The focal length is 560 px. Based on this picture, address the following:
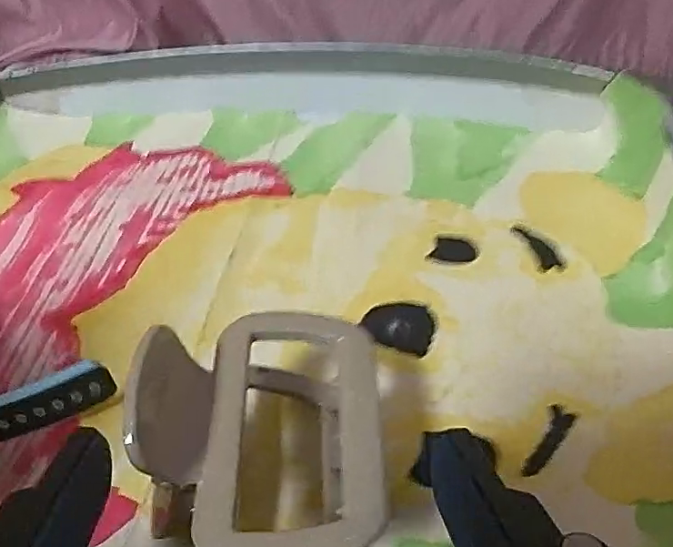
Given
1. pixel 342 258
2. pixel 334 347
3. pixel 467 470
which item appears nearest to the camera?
pixel 467 470

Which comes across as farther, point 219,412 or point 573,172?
point 573,172

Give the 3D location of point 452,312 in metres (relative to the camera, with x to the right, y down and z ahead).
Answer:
(0.036, 0.012, 0.172)

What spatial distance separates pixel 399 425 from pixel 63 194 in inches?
7.07

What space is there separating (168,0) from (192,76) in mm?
923

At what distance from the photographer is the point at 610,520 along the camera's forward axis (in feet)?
0.389

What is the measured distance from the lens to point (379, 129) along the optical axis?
250 millimetres

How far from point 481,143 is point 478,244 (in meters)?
0.070

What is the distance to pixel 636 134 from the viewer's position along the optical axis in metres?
0.209

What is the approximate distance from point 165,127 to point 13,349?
0.143 meters

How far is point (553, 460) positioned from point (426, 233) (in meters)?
0.094

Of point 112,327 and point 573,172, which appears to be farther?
point 573,172

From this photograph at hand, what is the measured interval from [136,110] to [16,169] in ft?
0.235

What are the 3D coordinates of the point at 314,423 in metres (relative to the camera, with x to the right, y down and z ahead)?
(-0.005, 0.040, 0.144)

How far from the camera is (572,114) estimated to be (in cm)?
24.1

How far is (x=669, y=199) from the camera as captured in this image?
0.181 metres

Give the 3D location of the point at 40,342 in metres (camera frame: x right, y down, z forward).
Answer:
(-0.098, 0.023, 0.168)

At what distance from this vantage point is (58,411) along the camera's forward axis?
137 mm

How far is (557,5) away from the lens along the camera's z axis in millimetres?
934

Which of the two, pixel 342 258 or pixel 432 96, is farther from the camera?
pixel 432 96

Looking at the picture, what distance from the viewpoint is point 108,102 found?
0.279 m

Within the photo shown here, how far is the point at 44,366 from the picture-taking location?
16.0 cm

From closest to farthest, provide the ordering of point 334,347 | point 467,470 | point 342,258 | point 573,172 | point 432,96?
point 467,470
point 334,347
point 342,258
point 573,172
point 432,96
